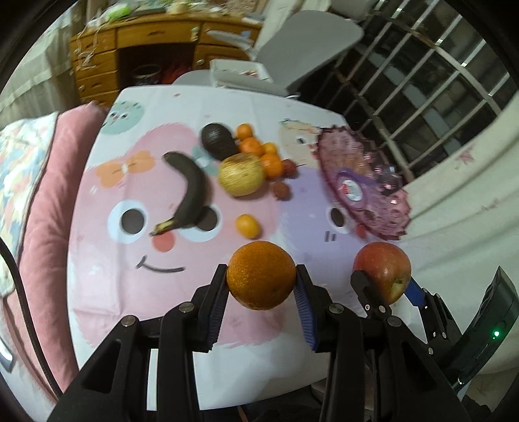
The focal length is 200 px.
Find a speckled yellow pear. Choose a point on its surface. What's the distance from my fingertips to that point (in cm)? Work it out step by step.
Where the fingertips would meet: at (258, 272), depth ≈ 13.1 cm
Speckled yellow pear: at (241, 175), depth ≈ 27.4 cm
Ahead = object depth - fingertip depth = 27.4 - 13.1 = 14.3 cm
Right of the fingertips ≈ -2.4 cm
Down from the fingertips ≈ -9.7 cm
Total distance = sqrt(ahead^2 + right^2 + down^2) = sqrt(14.3^2 + (-2.4)^2 + (-9.7)^2) = 17.4 cm
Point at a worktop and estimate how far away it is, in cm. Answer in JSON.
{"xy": [107, 302], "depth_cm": 19.6}
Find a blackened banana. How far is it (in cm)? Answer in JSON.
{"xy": [191, 192], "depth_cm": 27.1}
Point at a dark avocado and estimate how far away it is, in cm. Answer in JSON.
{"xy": [218, 141], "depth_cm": 29.9}
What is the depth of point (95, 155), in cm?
26.2
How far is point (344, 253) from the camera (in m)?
0.34
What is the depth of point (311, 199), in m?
0.37
